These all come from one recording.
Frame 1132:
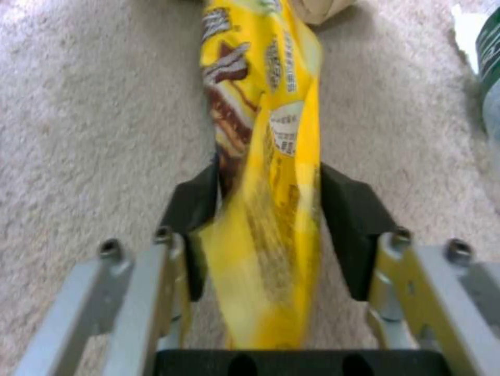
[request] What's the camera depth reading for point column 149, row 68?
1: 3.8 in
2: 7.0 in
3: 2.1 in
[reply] 2
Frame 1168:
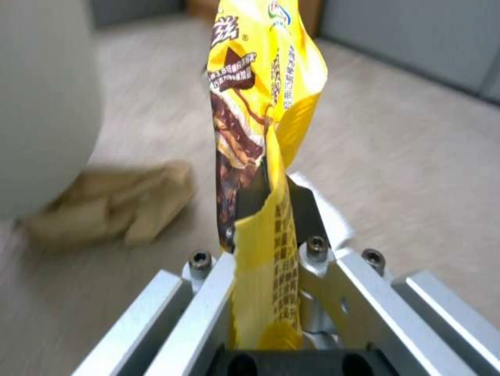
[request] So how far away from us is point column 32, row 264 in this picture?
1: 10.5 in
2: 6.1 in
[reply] 1
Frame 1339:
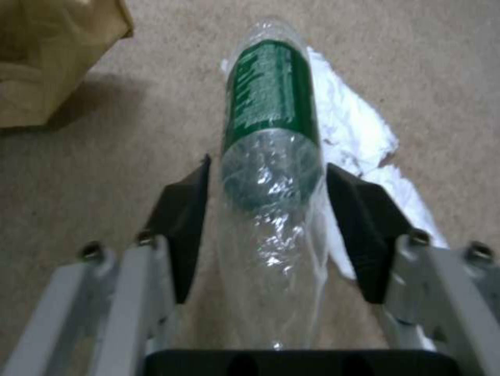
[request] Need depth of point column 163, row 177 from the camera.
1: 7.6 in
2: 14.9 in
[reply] 1
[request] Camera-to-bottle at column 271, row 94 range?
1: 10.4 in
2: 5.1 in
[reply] 2
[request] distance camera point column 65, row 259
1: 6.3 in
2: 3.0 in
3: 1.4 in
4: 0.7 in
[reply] 1
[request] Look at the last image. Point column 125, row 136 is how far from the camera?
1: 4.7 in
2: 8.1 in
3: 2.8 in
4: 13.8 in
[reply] 2
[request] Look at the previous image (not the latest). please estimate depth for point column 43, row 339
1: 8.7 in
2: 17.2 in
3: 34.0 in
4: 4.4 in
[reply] 1
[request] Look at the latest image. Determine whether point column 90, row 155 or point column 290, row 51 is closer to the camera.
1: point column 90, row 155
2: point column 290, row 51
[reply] 2
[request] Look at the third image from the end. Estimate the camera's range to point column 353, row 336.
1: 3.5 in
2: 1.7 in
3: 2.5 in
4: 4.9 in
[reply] 4
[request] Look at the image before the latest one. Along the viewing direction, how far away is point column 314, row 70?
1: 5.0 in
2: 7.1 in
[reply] 1
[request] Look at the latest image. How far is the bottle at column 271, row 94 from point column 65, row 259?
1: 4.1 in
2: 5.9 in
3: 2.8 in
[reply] 2
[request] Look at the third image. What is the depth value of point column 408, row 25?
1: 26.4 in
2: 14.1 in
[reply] 2
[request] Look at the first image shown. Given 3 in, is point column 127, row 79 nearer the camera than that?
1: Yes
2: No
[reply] 2
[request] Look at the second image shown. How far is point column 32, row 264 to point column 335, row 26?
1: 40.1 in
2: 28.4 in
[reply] 1
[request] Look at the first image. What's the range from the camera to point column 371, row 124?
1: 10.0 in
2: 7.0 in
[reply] 2
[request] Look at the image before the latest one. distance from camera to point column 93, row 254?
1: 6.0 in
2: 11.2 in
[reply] 2
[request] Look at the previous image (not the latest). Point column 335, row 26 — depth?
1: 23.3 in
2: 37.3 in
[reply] 2
